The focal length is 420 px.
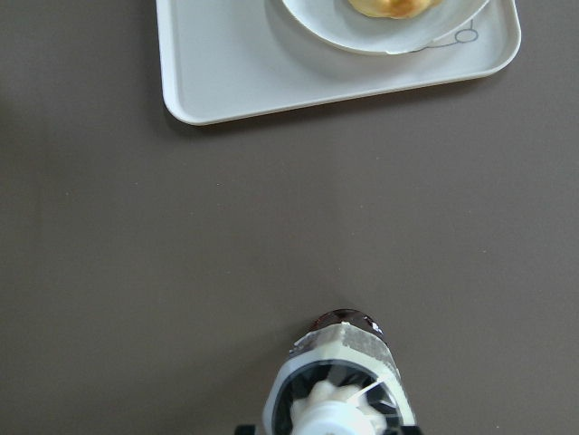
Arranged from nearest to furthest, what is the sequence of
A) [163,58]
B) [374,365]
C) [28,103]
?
[374,365] → [163,58] → [28,103]

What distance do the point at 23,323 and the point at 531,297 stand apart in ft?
1.439

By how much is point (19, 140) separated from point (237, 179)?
8.92 inches

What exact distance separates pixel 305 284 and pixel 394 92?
181mm

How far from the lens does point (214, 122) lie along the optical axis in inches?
14.83

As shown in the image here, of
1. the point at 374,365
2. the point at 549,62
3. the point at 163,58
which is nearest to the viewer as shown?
the point at 374,365

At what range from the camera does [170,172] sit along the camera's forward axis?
1.254 feet

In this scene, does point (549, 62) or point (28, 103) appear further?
point (28, 103)

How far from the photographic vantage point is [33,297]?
38.6 centimetres

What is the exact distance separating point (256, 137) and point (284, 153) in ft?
0.099

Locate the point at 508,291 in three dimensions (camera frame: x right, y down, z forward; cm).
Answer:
(17.1, 5.9, 32.8)

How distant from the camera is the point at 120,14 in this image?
411 mm

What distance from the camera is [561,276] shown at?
324mm

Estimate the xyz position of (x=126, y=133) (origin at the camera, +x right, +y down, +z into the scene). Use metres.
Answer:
(-0.155, -0.078, 0.394)

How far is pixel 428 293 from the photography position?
0.337 meters

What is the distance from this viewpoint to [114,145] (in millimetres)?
394

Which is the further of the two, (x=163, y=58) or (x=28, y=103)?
(x=28, y=103)

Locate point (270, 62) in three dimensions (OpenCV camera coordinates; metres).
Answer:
(-0.019, -0.140, 0.380)

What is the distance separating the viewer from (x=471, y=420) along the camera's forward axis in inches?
12.61

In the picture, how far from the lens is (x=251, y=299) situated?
14.04 inches

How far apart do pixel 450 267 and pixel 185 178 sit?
0.240 m

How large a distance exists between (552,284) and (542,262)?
0.018 m

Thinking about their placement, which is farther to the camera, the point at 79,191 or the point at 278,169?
the point at 79,191
